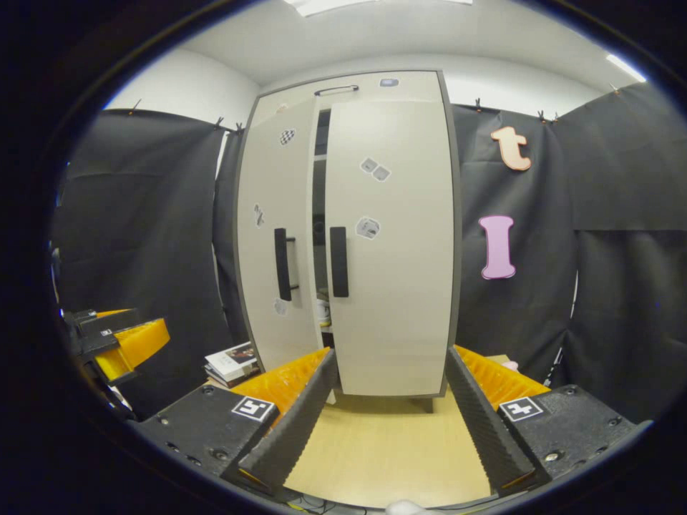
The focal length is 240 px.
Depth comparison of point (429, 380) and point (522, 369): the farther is point (522, 369).
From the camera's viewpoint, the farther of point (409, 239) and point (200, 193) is point (200, 193).
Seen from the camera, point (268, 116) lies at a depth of 46.7 centimetres.
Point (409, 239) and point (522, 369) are 114.1 centimetres apart.
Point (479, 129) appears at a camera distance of 78.0 centimetres.
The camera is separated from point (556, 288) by 70.6 centimetres.
